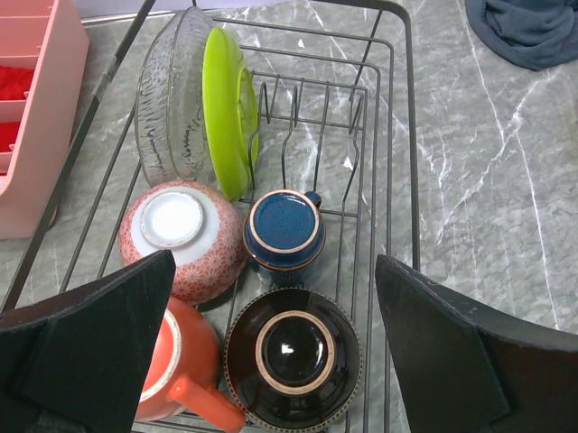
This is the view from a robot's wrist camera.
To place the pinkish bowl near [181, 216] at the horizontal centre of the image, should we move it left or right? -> Right.
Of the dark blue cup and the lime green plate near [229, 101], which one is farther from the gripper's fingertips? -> The lime green plate.
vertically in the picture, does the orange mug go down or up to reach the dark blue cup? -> Up.
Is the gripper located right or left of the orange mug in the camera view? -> Right.
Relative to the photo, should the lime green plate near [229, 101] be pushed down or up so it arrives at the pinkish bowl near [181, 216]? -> Down.
